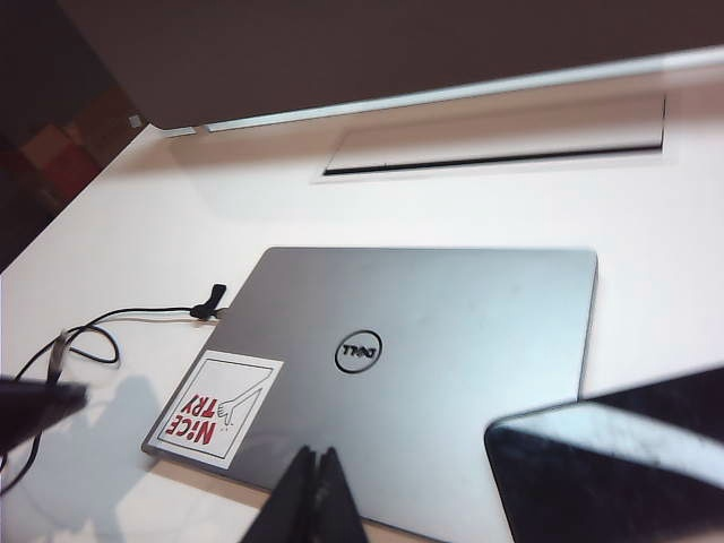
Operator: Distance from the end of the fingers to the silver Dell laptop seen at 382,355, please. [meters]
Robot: My estimate: 0.300 meters.
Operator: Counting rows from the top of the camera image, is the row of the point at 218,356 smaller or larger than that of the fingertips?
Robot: The row number is smaller for the point at 218,356.
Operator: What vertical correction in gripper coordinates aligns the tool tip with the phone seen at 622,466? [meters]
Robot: You'd move 0.157 meters down.
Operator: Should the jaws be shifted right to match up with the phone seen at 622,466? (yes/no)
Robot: yes
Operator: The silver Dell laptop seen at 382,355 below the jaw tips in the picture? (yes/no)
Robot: No.
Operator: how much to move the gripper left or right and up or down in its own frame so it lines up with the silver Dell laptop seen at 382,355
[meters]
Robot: Move 0.015 meters right and 0.180 meters down.
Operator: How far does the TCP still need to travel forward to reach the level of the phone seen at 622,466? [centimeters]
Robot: Looks like 12.5 centimeters.
